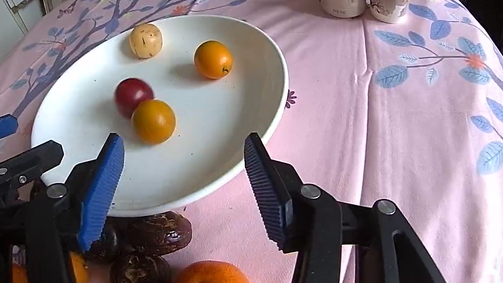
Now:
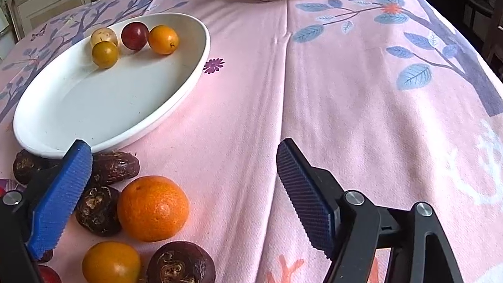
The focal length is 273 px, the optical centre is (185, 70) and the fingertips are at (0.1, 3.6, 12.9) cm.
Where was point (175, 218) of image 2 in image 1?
out of view
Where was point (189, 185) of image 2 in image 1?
[250, 262]
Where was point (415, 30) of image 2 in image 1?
[495, 96]
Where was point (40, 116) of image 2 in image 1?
[65, 127]
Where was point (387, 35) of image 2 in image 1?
[473, 98]
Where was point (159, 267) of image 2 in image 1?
out of view
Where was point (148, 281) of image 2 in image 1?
out of view
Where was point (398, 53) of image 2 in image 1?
[481, 125]
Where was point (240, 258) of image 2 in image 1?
out of view
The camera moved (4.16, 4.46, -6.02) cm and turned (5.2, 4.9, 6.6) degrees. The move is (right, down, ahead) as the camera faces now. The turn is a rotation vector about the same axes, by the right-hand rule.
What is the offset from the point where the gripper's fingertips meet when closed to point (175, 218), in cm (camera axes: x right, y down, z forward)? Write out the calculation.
Match in image 1: out of view, so can't triangulate
Depth by eye ≈ 14.7 cm
Right of the camera ≈ -0.6 cm
Down from the camera ≈ 8.9 cm
Offset = (right, down, depth) − fingertips = (-0.6, 8.9, 14.7) − (0.1, 3.6, 12.9) = (-0.7, 5.3, 1.8) cm
Between the fingers? no
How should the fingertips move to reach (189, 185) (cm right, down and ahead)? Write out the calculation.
Match in image 1: (250, 262)
Lens distortion: too large to triangulate
Depth by eye ≈ 19.2 cm
Right of the camera ≈ 0.3 cm
Down from the camera ≈ 8.6 cm
Offset = (right, down, depth) − fingertips = (0.3, 8.6, 19.2) − (0.1, 3.6, 12.9) = (0.2, 5.0, 6.3) cm
Between the fingers? no
